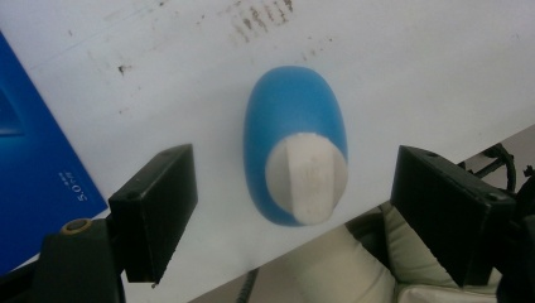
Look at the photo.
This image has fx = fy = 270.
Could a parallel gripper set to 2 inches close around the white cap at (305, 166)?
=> Yes.
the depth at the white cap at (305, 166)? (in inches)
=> Approximately 4 inches.
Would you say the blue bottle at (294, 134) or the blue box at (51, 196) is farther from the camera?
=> The blue box.
